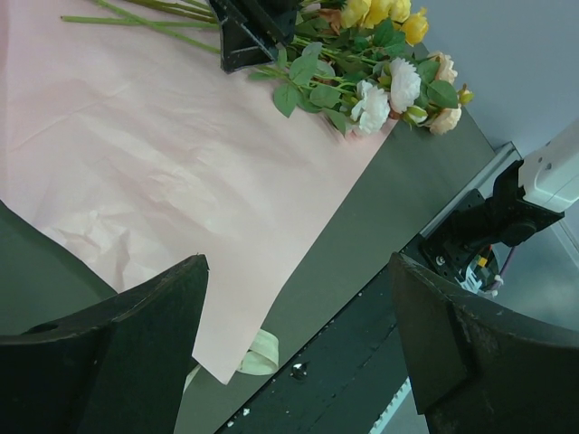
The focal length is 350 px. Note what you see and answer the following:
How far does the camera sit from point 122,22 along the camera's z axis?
1.275ft

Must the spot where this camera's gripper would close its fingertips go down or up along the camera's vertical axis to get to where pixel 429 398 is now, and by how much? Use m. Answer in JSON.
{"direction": "down", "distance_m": 0.034}

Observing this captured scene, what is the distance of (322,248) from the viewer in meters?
0.430

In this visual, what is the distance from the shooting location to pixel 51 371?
0.187ft

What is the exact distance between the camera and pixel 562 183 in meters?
0.385

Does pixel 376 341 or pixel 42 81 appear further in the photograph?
pixel 376 341

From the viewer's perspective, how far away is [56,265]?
0.293 m

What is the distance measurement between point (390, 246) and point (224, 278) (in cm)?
24.0

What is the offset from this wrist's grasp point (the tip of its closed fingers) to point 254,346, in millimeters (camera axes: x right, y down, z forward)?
(-39, 105, 190)

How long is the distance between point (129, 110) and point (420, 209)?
0.415m

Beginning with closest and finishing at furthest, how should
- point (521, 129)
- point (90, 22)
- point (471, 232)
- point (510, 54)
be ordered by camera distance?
point (90, 22) → point (471, 232) → point (510, 54) → point (521, 129)

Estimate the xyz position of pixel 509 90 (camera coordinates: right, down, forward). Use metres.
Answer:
(0.425, -0.250, 0.690)

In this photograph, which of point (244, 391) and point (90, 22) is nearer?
point (244, 391)

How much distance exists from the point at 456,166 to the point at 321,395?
456 mm

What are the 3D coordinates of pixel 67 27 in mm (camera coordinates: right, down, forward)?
(-233, -195, 359)

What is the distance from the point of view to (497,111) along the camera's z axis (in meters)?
0.724

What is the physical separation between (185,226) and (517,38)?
681 millimetres

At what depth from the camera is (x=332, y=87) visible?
0.468m

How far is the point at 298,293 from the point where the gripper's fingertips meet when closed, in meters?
0.254

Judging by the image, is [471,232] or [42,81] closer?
[42,81]

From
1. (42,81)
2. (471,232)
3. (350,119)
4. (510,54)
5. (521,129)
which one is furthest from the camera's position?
(521,129)

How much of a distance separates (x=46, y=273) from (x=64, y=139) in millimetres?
120

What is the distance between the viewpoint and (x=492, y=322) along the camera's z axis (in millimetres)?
77

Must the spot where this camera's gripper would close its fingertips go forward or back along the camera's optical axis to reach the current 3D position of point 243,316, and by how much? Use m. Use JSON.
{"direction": "forward", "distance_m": 0.198}

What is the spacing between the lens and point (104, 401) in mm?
72

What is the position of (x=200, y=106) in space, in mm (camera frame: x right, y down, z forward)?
(-108, -129, 406)

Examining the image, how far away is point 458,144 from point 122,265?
59.6 cm
